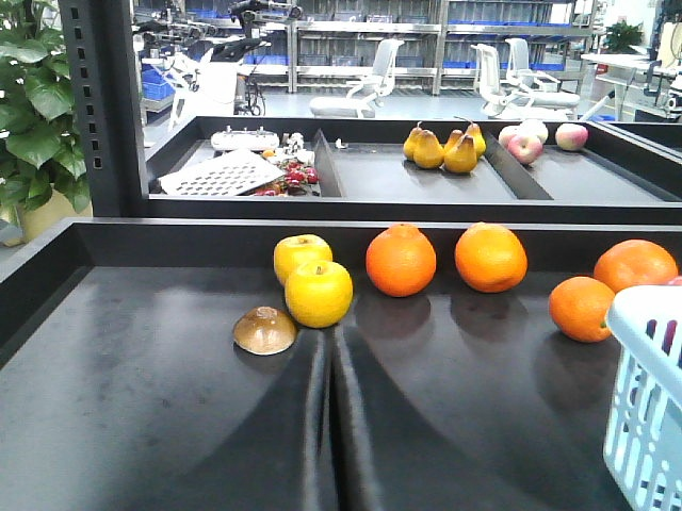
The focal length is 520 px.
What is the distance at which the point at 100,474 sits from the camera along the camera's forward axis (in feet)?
1.37

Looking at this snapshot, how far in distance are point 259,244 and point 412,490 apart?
0.70 m

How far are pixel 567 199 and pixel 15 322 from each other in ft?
3.16

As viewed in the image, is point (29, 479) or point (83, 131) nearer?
point (29, 479)

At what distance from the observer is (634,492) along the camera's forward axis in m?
0.39

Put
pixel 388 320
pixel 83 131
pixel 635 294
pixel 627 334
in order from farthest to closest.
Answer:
1. pixel 83 131
2. pixel 388 320
3. pixel 635 294
4. pixel 627 334

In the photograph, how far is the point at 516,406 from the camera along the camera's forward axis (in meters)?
0.51

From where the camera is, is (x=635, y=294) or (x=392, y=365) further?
(x=392, y=365)

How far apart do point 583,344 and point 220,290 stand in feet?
1.47

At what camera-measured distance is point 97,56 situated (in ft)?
2.20

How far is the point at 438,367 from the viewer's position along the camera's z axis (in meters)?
0.56

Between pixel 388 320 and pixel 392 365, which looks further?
pixel 388 320

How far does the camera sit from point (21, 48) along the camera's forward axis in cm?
174.3

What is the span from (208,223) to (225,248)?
44mm

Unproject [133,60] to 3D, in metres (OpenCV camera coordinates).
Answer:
(-0.268, -0.239, 0.733)

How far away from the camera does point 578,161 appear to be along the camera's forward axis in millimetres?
1334

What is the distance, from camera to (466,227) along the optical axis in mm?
750

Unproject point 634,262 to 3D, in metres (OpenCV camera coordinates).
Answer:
(0.372, 0.035, 0.647)

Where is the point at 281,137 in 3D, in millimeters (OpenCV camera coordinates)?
(-125, -258, 1422)

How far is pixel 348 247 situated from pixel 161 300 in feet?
0.87

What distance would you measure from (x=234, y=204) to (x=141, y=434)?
1.438ft

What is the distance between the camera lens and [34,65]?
181.3 centimetres

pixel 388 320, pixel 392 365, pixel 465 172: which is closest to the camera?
pixel 392 365
